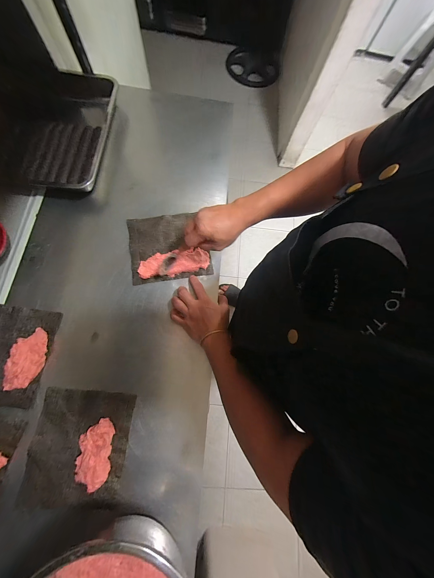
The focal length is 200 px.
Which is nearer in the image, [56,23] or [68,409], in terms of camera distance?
[68,409]

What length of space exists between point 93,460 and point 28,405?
0.582 ft

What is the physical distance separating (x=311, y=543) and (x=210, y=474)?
3.841ft

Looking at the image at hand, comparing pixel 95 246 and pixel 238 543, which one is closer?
pixel 95 246

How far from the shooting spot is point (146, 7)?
5.573ft

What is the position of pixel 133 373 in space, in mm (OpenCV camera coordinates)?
(-183, 186, 446)

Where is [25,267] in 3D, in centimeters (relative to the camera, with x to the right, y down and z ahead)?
(-45.0, -5.2, 48.0)

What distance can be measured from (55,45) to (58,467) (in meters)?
1.009

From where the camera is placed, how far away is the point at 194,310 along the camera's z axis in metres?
0.451

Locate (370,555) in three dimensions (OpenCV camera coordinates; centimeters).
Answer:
(13.8, 23.8, 18.2)

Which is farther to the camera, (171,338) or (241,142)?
(241,142)

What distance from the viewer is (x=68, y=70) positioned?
584 mm

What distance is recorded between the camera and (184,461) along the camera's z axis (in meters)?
0.435

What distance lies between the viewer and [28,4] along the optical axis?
0.478 meters

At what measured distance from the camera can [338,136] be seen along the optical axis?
2012mm

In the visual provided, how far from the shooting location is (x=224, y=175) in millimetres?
606

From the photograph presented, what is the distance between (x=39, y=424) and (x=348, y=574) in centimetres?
52.1

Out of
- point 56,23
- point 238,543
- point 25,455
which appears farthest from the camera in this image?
point 238,543

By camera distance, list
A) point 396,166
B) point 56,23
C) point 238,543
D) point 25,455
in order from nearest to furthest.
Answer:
point 396,166 < point 25,455 < point 56,23 < point 238,543

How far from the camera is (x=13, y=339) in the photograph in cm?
43.8

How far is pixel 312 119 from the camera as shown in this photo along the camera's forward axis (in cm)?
130.1

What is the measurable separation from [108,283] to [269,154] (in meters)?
1.646

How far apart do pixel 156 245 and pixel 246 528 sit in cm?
140.1
